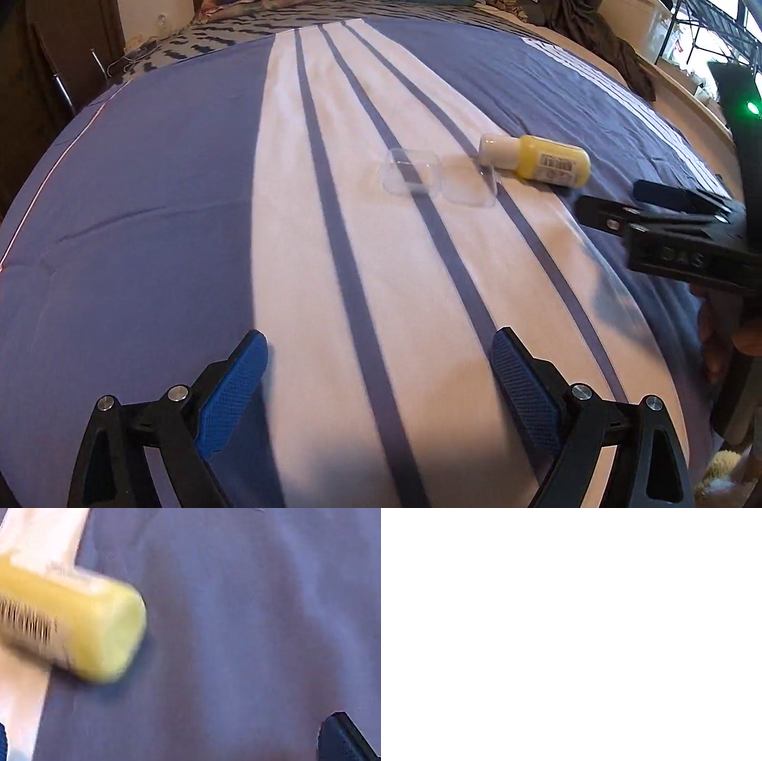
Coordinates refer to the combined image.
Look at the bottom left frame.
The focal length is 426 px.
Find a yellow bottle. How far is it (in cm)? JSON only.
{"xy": [56, 623], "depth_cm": 12.8}
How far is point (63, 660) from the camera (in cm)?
13.2
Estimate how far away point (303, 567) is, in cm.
17.3
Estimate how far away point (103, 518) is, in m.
0.20
